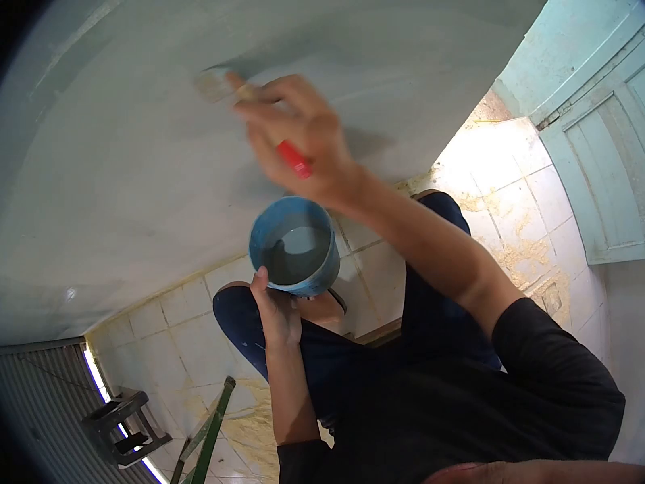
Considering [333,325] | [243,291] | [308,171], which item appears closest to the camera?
[308,171]

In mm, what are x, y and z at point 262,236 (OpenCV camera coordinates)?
(-102, -8, 415)

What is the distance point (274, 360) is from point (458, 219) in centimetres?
36.6

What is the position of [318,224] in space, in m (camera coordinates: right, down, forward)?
(-0.008, -0.034, 0.468)

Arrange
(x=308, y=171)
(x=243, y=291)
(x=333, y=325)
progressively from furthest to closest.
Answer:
(x=333, y=325) → (x=243, y=291) → (x=308, y=171)

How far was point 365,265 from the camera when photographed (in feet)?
2.918

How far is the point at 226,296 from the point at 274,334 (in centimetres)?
12.7

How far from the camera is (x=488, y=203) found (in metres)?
0.862

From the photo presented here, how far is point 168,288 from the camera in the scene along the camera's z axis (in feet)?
3.097

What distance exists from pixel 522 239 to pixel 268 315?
105.9 cm

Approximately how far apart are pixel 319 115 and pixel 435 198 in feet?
0.808

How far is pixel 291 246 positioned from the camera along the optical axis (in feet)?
1.560

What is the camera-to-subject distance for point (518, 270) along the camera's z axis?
2.645ft

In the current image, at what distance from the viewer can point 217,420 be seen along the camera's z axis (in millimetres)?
637

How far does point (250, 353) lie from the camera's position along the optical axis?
1.332 ft

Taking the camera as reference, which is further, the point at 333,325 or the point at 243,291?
the point at 333,325

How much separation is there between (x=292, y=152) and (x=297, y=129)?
0.020m

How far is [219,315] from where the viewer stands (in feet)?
1.374

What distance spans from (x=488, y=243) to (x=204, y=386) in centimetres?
139.1

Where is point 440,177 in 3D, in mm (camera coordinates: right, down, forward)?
(477, -263, 906)

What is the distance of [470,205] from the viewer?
0.872 metres
